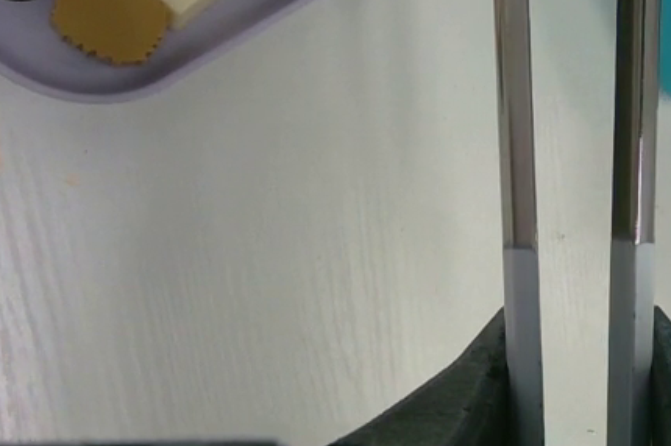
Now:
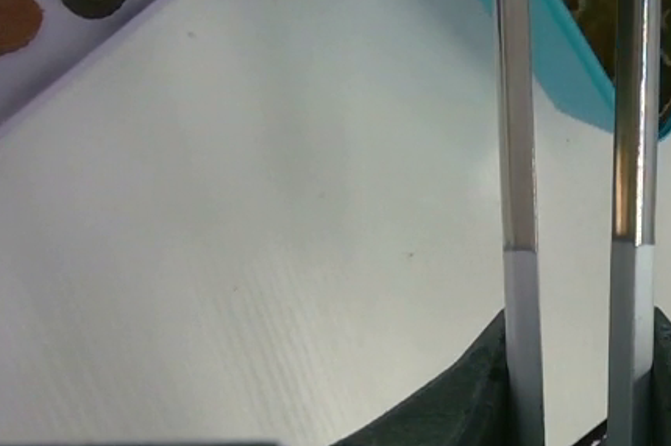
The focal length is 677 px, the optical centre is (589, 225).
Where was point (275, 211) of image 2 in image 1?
[454, 163]
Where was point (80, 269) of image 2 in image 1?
[278, 176]
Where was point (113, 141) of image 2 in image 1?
[333, 62]
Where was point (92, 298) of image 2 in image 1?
[281, 207]
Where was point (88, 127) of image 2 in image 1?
[316, 43]
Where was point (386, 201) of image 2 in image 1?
[553, 179]
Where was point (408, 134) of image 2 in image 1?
[589, 118]
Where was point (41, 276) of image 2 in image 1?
[245, 175]
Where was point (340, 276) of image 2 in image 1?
[496, 242]
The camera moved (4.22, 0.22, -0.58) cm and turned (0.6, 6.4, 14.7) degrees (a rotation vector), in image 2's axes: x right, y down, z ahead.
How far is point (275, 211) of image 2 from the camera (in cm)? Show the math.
Same point in image 1: (454, 163)
Lens distortion: small
Corrected for the turn = (454, 163) rotated by (-0.6, -6.4, -14.7) degrees = (363, 215)
Shift in x = 363 − 275 = 88 px
Pixels from centre = 363 − 589 = -226 px
Depth = (focal length × move right − pixels from centre × move ahead) ÷ shift = (677 × 4.22 − (-226) × (-0.58)) ÷ 88 = (2856.94 − 131.08) ÷ 88 = 2725.86 ÷ 88 = 31.0 cm
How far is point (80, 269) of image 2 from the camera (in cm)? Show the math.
Same point in image 1: (278, 176)
Lens distortion: too large to triangulate
Estimated depth ≈ 25.1 cm
